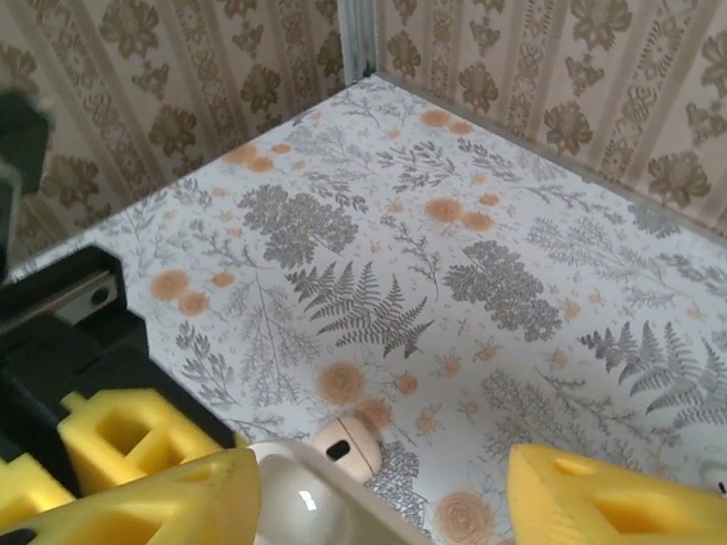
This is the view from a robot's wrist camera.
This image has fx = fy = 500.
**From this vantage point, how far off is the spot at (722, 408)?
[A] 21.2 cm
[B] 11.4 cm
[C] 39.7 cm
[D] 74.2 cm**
C

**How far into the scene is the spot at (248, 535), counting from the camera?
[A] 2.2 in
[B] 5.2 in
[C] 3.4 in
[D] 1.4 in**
C

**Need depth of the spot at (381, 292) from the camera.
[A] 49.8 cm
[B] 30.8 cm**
A

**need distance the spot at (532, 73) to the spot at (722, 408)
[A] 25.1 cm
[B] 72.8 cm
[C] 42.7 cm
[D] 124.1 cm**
C

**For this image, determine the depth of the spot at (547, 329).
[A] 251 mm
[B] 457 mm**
B

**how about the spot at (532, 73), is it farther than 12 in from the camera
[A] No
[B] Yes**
B

